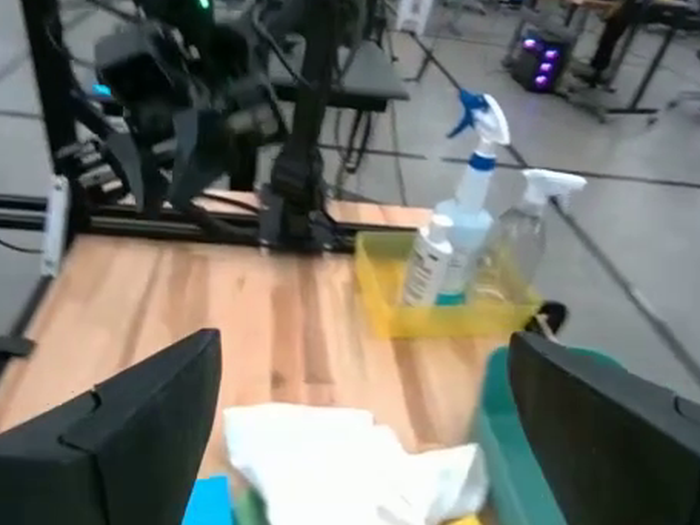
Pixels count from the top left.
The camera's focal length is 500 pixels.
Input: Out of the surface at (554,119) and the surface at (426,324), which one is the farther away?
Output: The surface at (554,119).
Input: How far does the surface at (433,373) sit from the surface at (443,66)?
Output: Approx. 210.4 inches.
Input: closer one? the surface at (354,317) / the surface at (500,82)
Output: The surface at (354,317).
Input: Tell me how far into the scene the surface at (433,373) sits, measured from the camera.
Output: Approx. 27.8 inches.
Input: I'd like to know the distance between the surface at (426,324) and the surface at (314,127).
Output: Approx. 13.2 inches.
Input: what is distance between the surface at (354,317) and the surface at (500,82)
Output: Approx. 209.1 inches.
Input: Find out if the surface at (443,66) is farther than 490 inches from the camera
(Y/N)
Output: N.
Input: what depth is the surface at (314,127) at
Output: Approx. 29.2 inches.
